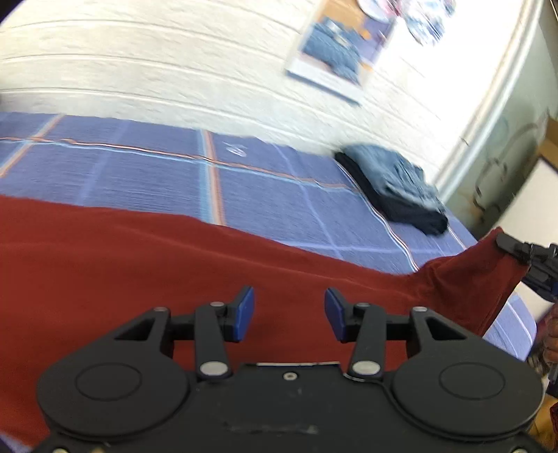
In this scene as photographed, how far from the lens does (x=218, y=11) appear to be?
0.403 meters

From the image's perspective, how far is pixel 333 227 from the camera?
1.401 feet

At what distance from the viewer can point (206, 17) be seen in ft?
1.331

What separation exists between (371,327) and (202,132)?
0.536 metres

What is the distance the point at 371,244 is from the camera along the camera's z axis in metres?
0.438

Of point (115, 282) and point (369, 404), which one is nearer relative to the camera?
point (369, 404)

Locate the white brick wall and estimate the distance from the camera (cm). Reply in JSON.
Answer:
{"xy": [157, 63], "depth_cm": 44.7}

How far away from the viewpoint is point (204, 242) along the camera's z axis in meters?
0.253

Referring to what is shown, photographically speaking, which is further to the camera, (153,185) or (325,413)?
(153,185)

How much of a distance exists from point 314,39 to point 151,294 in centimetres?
63.5

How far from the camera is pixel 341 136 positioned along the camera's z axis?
74.2 cm

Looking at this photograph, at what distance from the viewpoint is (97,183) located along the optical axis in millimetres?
271

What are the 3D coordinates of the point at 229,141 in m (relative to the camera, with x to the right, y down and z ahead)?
(-0.117, -0.192, 0.525)

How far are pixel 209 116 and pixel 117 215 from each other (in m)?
0.451

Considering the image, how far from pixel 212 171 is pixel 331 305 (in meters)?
0.344

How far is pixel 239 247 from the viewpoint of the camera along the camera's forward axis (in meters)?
0.265

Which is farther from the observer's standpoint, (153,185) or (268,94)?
(268,94)

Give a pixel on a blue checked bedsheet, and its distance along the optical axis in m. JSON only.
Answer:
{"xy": [279, 188], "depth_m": 0.453}

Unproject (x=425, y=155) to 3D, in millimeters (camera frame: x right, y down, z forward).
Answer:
(557, -307, 907)
